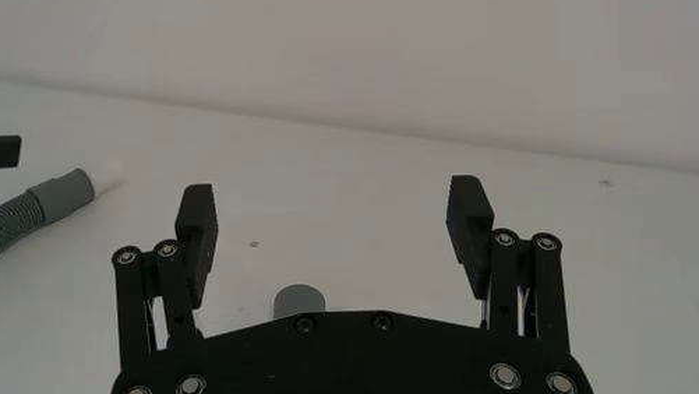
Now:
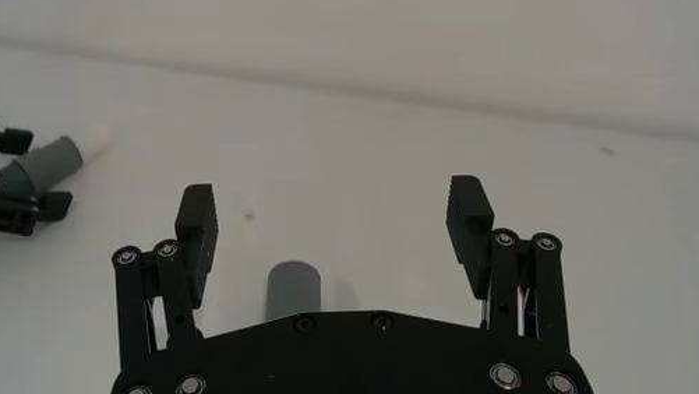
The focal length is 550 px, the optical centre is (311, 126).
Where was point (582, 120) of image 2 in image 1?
[579, 152]
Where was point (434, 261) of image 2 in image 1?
[437, 286]
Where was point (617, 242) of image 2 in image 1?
[617, 266]
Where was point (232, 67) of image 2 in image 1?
[238, 105]
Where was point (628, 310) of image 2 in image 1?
[631, 332]
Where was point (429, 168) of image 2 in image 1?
[430, 197]
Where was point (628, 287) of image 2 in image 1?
[630, 309]
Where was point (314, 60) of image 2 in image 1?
[318, 97]
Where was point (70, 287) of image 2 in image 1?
[80, 311]
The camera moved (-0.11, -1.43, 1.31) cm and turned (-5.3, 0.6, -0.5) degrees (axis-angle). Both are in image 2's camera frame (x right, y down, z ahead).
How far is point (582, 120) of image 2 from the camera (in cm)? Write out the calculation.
In image 1: (579, 152)
Lens distortion: small
Without the rotation = (579, 152) rotated by (5.3, -0.6, 0.5) degrees = (572, 103)
Parallax in y = 103 - 120 = -17 px
Pixels from centre = 103 - 126 = -23 px
Depth = (focal length * move down - pixels from centre * move ahead) / parallax = (550 * (-1.43) - (-23) * 1.31) / (-17) = (-786.5 - (-30.13)) / (-17) = -756.37 / (-17) = 44.5 cm
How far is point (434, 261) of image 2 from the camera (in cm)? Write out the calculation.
In image 1: (437, 286)
Lens distortion: small
Without the rotation = (437, 286) rotated by (5.3, -0.6, 0.5) degrees = (427, 233)
Parallax in y = 233 - 261 = -28 px
Pixels from centre = 233 - 126 = 107 px
Depth = (focal length * move down - pixels from centre * move ahead) / parallax = (550 * (-1.43) - 107 * 1.31) / (-28) = (-786.5 - 140.17) / (-28) = -926.67 / (-28) = 33.1 cm
